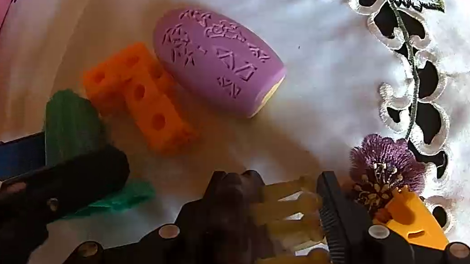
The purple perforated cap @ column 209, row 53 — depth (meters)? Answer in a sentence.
Seen from the camera, the purple perforated cap @ column 209, row 53 lies at a depth of 0.123 meters.
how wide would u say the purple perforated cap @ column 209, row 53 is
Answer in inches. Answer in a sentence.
A gripper closing on the purple perforated cap @ column 209, row 53 needs an opening of about 1.6 inches.
